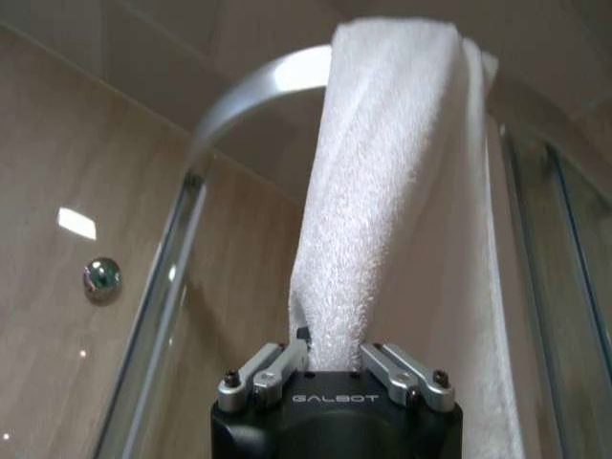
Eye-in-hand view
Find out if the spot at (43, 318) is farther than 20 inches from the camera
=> yes
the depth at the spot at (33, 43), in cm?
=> Approximately 93.4 centimetres.
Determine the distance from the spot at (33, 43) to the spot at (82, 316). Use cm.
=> Estimated: 64.9 centimetres.
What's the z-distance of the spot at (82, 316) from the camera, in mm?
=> Close to 787 millimetres.
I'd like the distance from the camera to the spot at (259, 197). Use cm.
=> Roughly 106.8 centimetres from the viewpoint.
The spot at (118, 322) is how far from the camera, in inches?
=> It's 32.1 inches away.
